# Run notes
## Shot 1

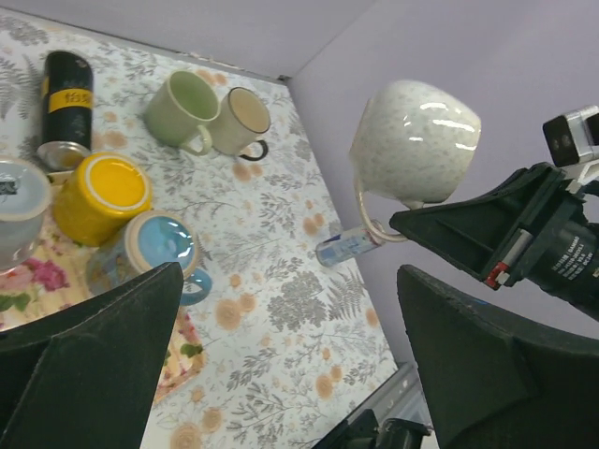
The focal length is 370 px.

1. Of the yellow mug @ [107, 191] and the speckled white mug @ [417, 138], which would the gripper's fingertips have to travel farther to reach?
The yellow mug.
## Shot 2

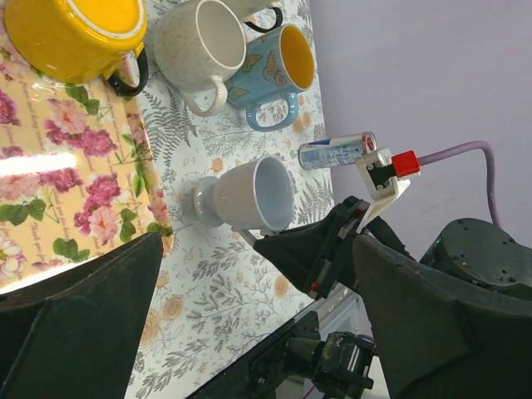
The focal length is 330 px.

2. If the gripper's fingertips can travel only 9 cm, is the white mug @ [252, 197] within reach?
No.
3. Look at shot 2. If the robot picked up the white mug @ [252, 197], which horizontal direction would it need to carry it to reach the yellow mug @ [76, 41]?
Left.
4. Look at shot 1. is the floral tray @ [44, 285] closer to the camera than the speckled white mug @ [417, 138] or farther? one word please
Farther.
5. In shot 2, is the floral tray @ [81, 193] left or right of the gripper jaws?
Left.
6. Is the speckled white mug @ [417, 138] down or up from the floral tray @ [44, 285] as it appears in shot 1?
Up.
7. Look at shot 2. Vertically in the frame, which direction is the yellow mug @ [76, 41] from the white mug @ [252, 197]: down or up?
Up.
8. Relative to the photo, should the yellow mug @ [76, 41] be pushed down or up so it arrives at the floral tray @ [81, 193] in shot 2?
Down.
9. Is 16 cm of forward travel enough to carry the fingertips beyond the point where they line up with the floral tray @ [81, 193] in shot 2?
Yes.
